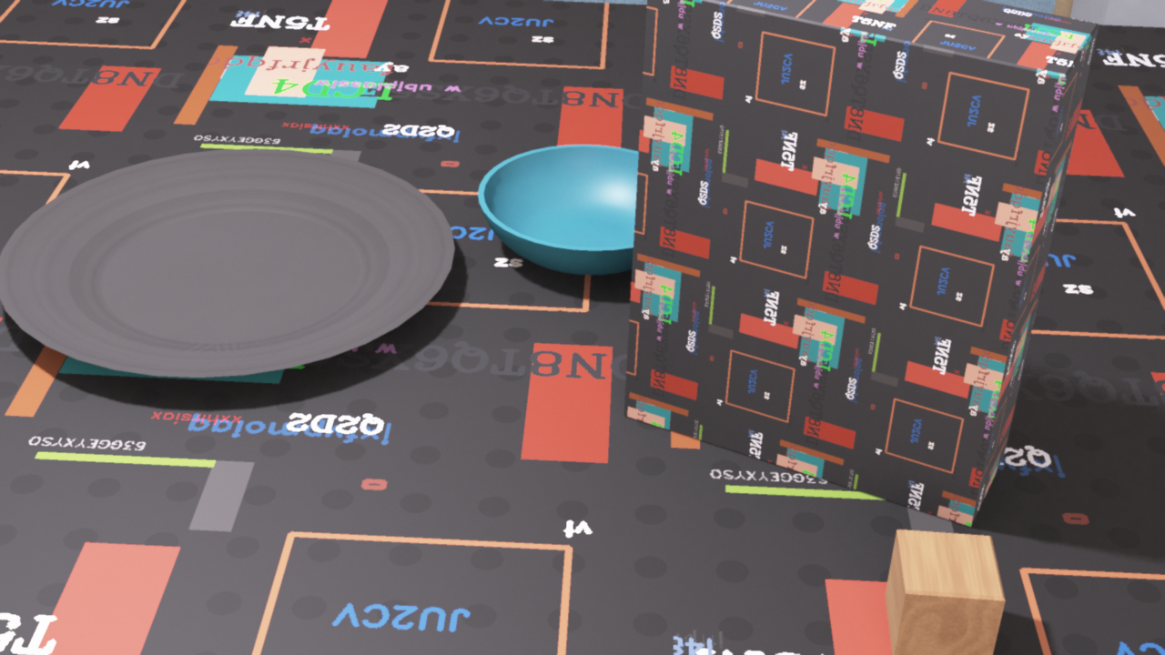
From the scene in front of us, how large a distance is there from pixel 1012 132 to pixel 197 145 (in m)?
0.53

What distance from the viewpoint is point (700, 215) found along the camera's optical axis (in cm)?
65.6

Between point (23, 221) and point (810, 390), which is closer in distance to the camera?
point (810, 390)

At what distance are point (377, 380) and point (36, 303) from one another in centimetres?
17.1

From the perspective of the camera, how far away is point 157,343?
75.3 centimetres

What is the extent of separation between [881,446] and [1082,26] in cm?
18.9

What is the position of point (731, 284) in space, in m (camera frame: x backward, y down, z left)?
(-0.666, -0.018, -0.062)

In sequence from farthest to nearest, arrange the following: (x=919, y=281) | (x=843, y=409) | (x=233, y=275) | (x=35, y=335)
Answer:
1. (x=233, y=275)
2. (x=35, y=335)
3. (x=843, y=409)
4. (x=919, y=281)

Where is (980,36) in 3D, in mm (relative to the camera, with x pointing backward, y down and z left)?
(-585, -107, -146)

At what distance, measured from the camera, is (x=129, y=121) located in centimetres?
96.6

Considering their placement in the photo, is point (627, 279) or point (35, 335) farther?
point (627, 279)

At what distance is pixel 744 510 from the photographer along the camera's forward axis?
2.214 feet

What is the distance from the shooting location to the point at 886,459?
673mm

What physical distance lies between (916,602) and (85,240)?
47.3cm

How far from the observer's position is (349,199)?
86.9 cm

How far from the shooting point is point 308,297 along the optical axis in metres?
0.80

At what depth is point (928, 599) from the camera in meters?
0.58
